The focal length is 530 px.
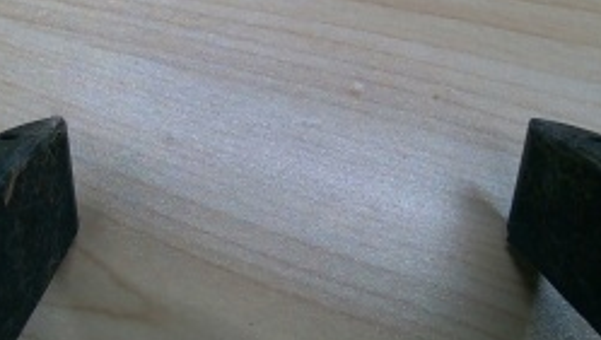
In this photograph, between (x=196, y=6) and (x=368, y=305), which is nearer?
(x=368, y=305)

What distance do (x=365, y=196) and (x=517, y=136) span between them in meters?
0.036

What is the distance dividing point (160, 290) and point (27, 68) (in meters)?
0.058

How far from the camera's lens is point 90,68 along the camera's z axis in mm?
111

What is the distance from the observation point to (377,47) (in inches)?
4.72

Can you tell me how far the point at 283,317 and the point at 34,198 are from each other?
48 millimetres

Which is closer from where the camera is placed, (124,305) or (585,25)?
(124,305)

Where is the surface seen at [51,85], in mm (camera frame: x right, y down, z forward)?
(-54, -18, 109)

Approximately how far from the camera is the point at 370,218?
0.105 metres

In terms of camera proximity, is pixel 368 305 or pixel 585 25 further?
pixel 585 25

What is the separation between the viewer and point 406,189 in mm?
108

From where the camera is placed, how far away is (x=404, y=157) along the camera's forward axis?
4.34 inches

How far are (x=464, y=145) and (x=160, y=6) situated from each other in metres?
0.075

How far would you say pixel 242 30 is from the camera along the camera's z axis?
118 mm

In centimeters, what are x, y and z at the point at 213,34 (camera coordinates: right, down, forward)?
(-2.0, -3.1, 11.7)

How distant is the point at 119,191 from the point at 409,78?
0.066m

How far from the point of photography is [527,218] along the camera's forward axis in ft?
0.303

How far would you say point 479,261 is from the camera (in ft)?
0.340

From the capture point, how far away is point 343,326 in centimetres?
9.7

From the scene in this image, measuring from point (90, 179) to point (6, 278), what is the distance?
0.127 feet

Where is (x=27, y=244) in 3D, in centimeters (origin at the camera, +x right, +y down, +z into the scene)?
(-3.8, 1.1, 7.1)
